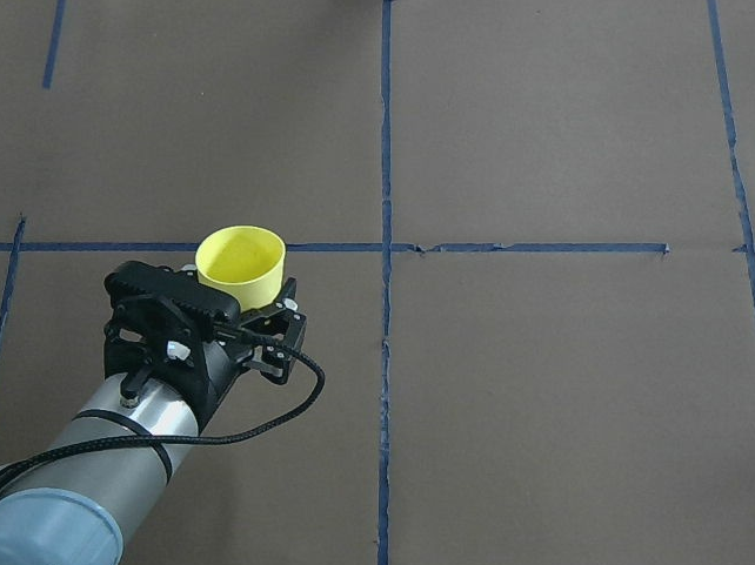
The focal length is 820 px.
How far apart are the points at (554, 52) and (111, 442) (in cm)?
73.5
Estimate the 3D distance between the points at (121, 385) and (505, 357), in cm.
42.6
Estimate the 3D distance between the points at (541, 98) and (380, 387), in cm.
40.4
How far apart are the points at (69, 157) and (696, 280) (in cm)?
71.2
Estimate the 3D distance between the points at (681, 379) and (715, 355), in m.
0.046
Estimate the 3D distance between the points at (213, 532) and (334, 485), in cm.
12.3
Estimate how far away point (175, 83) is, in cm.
97.2
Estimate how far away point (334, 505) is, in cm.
79.7
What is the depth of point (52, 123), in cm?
94.6
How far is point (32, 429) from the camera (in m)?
0.823
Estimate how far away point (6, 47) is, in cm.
98.8
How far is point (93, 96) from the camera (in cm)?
96.4
